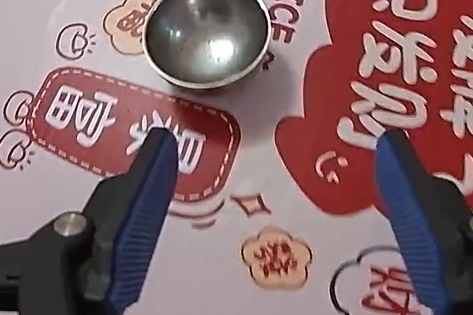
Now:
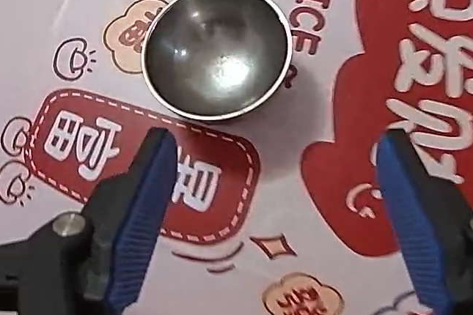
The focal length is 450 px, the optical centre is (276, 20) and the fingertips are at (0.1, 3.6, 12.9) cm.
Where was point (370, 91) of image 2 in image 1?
[336, 75]
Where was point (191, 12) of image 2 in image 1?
out of view
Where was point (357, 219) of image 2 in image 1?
[324, 183]
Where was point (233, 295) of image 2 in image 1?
[215, 248]
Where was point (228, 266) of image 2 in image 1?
[210, 221]
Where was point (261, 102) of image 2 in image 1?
[244, 79]
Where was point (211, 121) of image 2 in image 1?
[200, 92]
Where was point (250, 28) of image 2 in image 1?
[236, 17]
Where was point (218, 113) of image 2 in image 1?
[208, 84]
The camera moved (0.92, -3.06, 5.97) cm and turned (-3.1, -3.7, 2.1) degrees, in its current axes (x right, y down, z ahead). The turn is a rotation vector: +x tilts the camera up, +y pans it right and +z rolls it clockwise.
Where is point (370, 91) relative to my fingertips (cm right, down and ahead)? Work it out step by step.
Same point in image 1: (336, 75)
Lens distortion: small
With the camera's turn undone = (336, 75) rotated by (3.1, 3.7, -2.1) degrees = (367, 48)
Shift in y = 48 - 91 = -43 px
Pixels from centre = 48 - 20 = 28 px
Depth = (focal length * move down - pixels from centre * move ahead) / shift = (450 * (-3.06) - 28 * 5.97) / (-43) = (-1377 - 167.16) / (-43) = -1544.16 / (-43) = 35.9 cm
Right of the camera ≈ 7.7 cm
Down from the camera ≈ 5.8 cm
Offset = (right, down, depth) - fingertips = (7.7, 5.8, 35.9) - (0.1, 3.6, 12.9) = (7.6, 2.2, 23.0) cm
Would the fingertips close on that exact spot? no
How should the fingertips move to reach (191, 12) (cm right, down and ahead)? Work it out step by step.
Same point in image 1: out of view, so can't triangulate
Estimated depth ≈ 34.6 cm
Right of the camera ≈ -6.7 cm
Down from the camera ≈ -0.6 cm
Offset = (right, down, depth) - fingertips = (-6.7, -0.6, 34.6) - (0.1, 3.6, 12.9) = (-6.8, -4.2, 21.7) cm
Would the fingertips close on that exact spot? no
